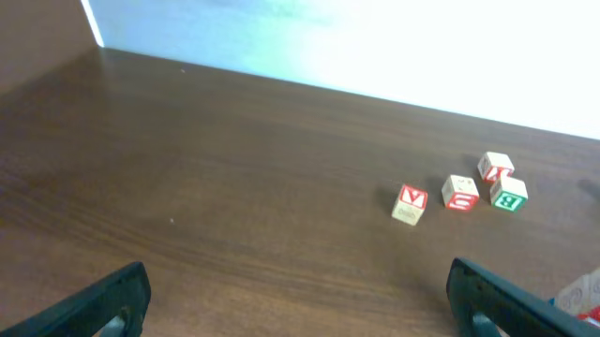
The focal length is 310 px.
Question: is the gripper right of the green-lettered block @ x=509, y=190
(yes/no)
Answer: no

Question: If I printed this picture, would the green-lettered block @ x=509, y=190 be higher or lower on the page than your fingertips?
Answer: higher

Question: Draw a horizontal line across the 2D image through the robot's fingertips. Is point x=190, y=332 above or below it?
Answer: below

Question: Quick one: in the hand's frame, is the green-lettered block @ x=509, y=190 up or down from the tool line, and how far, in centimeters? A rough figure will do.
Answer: down by 12 cm

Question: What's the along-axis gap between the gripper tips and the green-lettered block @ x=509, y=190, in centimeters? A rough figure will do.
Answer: 26 cm

